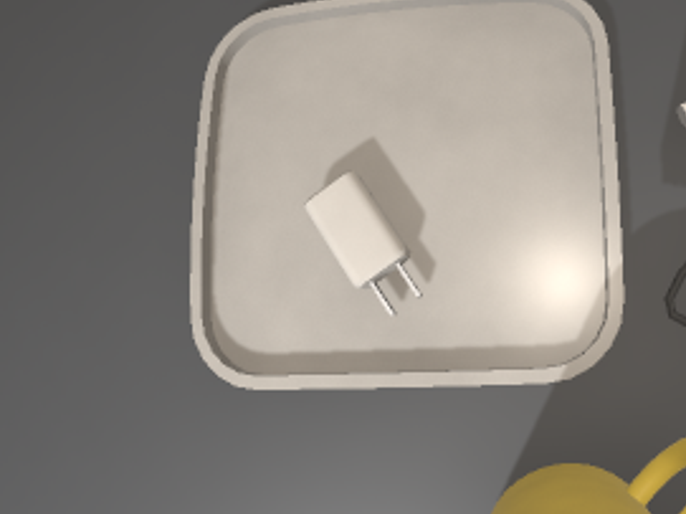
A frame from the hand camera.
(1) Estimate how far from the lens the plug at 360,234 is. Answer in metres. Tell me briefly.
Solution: In camera coordinates, the plug at 360,234 has a depth of 0.226 metres.
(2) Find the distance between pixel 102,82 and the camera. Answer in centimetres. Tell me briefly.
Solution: Pixel 102,82 lies at roughly 30.6 centimetres from the camera.
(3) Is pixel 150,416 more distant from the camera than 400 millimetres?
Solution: No.
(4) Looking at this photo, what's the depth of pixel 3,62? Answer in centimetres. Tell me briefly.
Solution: Measured from the camera, pixel 3,62 is 34.3 centimetres away.
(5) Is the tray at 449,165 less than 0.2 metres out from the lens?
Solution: No.
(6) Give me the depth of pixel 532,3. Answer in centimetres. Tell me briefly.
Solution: Measured from the camera, pixel 532,3 is 23.6 centimetres away.
